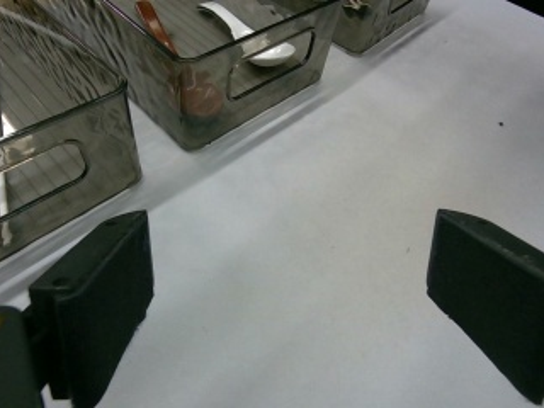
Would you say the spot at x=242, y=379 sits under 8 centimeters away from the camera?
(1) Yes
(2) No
2

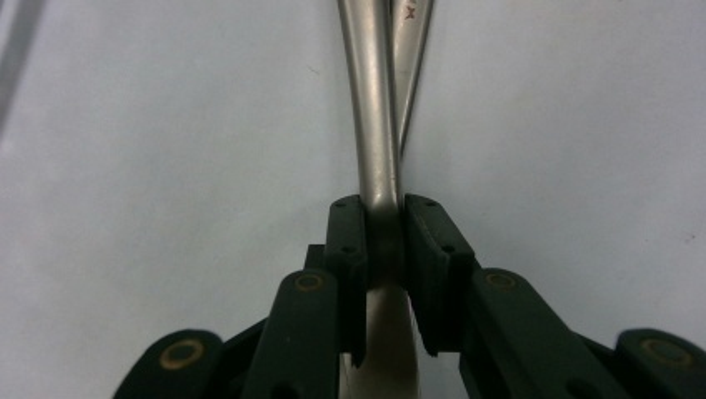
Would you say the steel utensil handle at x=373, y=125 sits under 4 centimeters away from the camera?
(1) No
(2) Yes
1

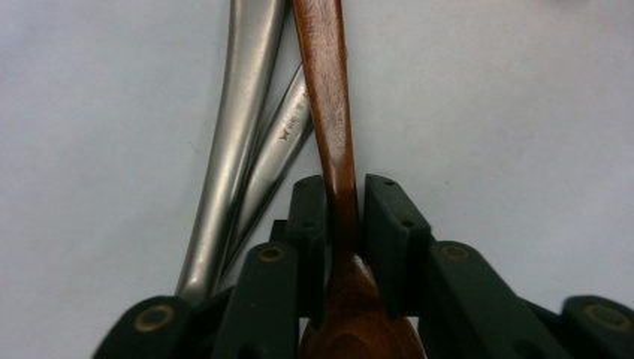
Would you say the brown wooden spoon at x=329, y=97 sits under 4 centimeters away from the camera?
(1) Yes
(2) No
2

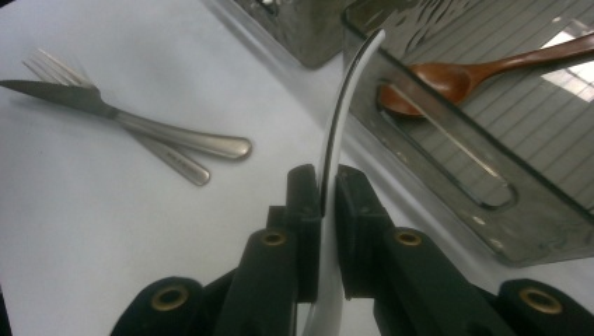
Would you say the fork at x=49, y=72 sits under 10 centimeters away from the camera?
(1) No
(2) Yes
1

